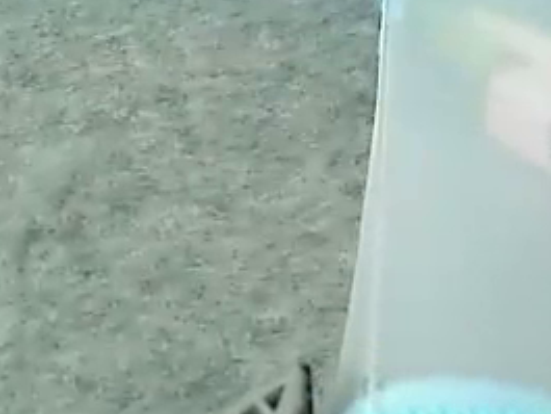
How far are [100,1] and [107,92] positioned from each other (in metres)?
0.048

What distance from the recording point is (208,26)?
1.063 feet

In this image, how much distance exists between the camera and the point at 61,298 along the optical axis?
262 millimetres

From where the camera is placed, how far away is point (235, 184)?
0.907 feet

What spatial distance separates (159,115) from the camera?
0.988ft

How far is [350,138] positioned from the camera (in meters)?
0.279

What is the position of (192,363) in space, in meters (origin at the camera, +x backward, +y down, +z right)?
(-0.240, 0.039, -0.021)

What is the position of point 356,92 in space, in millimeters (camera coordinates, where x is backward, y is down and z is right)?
(-291, -35, 25)

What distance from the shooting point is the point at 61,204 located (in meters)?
0.284

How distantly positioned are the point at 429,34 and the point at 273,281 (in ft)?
0.271

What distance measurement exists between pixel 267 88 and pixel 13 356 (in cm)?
10.9

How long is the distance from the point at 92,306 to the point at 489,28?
0.436 feet

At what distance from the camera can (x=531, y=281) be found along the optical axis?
200mm

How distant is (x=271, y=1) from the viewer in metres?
0.327

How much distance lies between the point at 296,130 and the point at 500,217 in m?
0.090

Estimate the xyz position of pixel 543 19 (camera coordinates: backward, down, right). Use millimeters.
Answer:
(-263, -54, 76)

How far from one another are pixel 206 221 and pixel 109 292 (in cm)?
3.2

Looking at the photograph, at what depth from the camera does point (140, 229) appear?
0.892 feet
